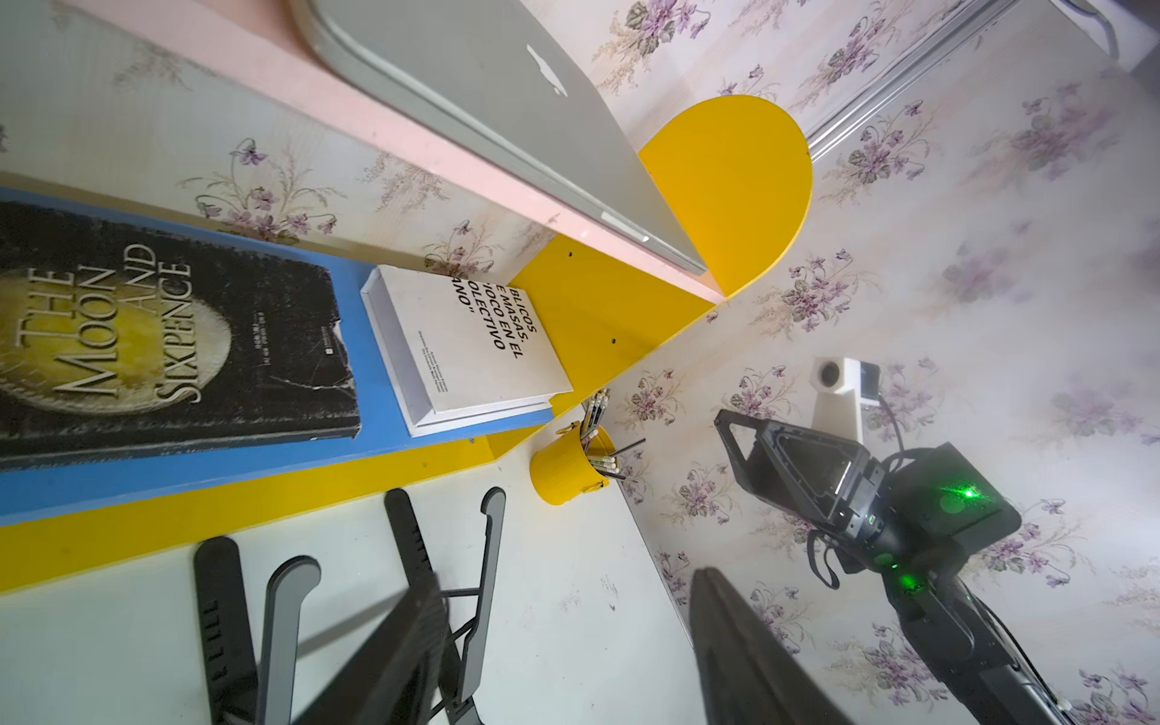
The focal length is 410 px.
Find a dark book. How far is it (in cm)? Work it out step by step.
Pixel: (171, 343)
Opposite edges: (180, 236), (180, 452)
Span in pixels = 452 - 236 = 216 px
Real span: about 14.8 cm
Depth = focal length * real span / span in pixels = 410 * 14.8 / 216 = 28.1 cm
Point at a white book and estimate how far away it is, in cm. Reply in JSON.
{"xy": [469, 356], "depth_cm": 42.2}
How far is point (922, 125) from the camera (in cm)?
66.6
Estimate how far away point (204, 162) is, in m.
0.339
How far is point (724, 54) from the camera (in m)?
0.500
